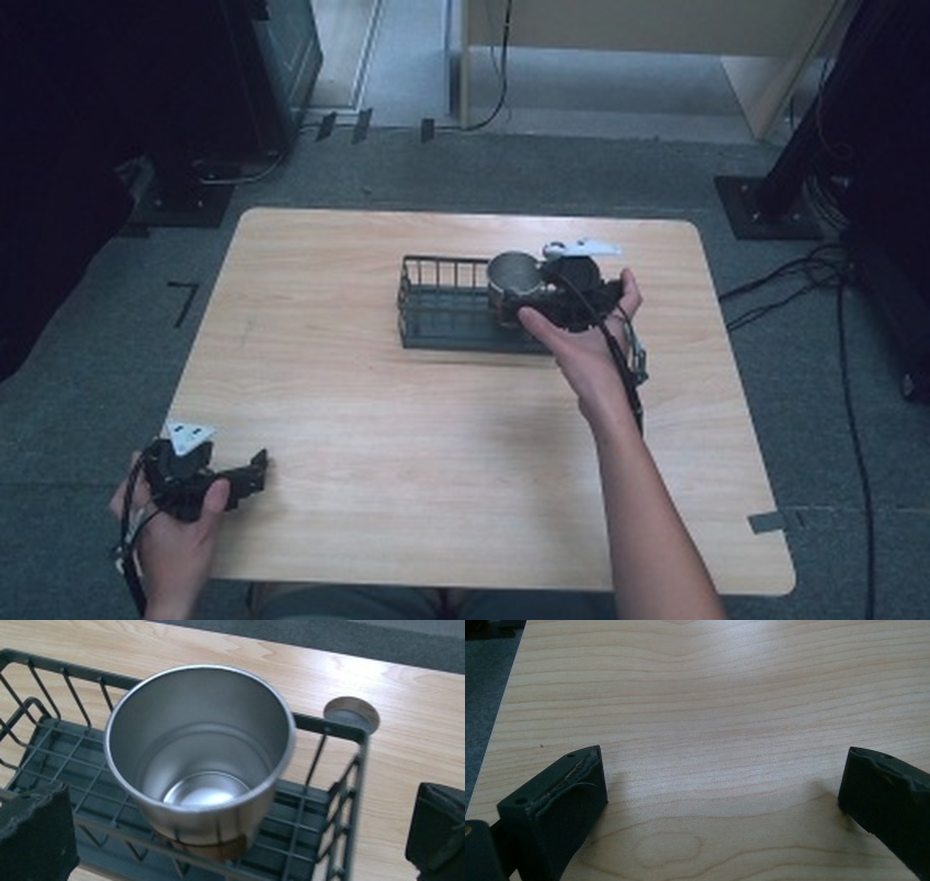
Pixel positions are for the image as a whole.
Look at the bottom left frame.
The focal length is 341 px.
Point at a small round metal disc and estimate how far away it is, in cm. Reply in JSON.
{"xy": [350, 713], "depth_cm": 32.8}
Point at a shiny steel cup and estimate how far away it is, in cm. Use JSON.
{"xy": [201, 752], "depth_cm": 19.6}
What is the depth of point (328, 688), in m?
0.330
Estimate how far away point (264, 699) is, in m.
0.156
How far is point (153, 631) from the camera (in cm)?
39.1
